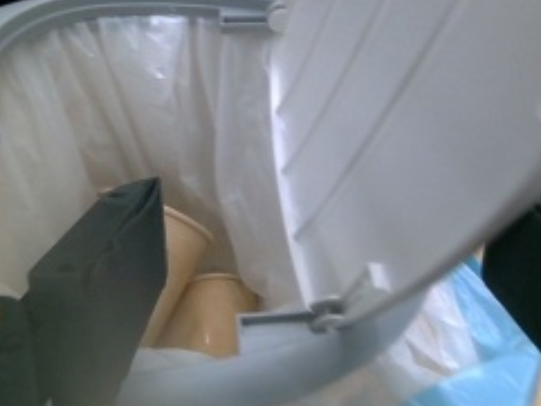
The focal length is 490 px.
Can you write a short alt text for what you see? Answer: An open grey bin with a pale plastic liner and tan cups inside, seen from above.
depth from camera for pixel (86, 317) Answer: 2.8 inches
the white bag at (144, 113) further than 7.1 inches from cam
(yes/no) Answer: yes
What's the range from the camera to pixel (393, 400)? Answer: 5.4 inches
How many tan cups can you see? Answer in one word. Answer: Two
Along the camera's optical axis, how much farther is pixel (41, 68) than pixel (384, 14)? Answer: 3.6 inches
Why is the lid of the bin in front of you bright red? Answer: The lid isn't red; it is light grey.
